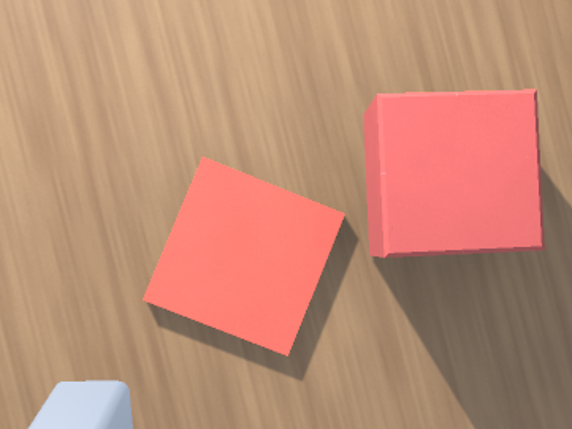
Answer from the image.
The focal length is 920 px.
[INFO] pixel (374, 342) to the tile @ (244, 257) dist: 5.3cm
[INFO] the tile @ (244, 257) distance from viewpoint: 30.8cm
[INFO] depth to the block @ (453, 173): 26.7cm
[INFO] camera depth of pixel (496, 159): 26.7cm
[INFO] depth reading for pixel (374, 342): 31.3cm
